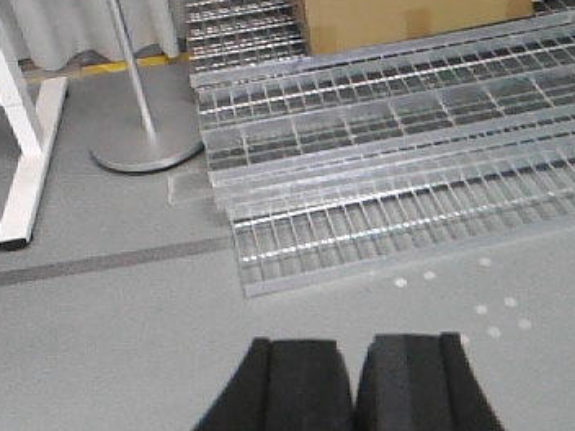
Is the point at x=476, y=350 out past 0.8 meters from the camera?
yes
I'm trying to figure out how much farther back the point at x=53, y=93 is than the point at x=38, y=170. Any idea? Tell me briefly.
Roughly 0.28 meters.
The point at x=368, y=4 vs the point at x=551, y=345: is the first one nearer the camera?
no
Length of the straight line joining the point at x=510, y=92 and the point at x=551, y=345? Tell me briefly.
~0.59 meters
Give me the range from the camera to the point at x=510, y=92. Tell me briefly.
Its depth is about 1.62 meters.
Range to the point at x=25, y=348? Tell me briefly.
I'd say 1.41 meters.
